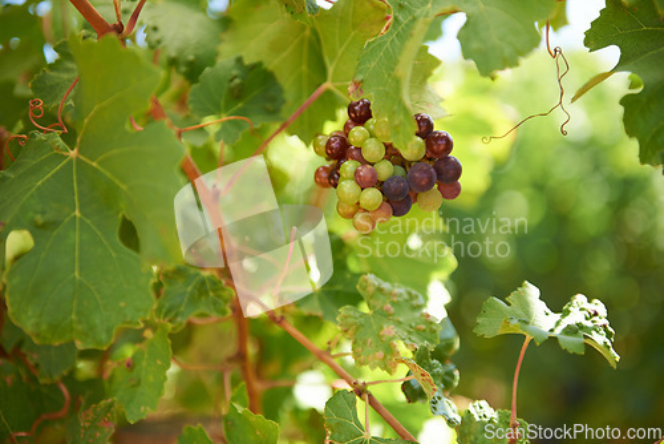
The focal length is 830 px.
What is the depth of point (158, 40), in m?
0.632
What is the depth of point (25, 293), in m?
0.491
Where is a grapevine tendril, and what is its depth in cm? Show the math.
Position in the image: (559, 79)
Endpoints: (488, 142), (563, 53)
Size in the image = √((563 − 488)² + (142 − 53)²) = 116 px
Actual size ≈ 7.6 cm
Depth = focal length × actual size / size in the image = 830 × 7.6 / 116 = 54.4 cm
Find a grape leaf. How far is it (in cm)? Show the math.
Position in the image: (550, 322)
Endpoints: (482, 309), (612, 333)
Size in the image = √((612 − 482)² + (333 − 309)²) = 132 px
Actual size ≈ 8.5 cm
Depth = focal length × actual size / size in the image = 830 × 8.5 / 132 = 53.4 cm
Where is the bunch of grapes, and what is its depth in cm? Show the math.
Position in the image: (385, 168)
Endpoints: (314, 149), (460, 176)
Size in the image = √((460 − 314)² + (176 − 149)²) = 148 px
Actual size ≈ 9.4 cm
Depth = focal length × actual size / size in the image = 830 × 9.4 / 148 = 52.7 cm
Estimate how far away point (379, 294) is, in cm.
58.1
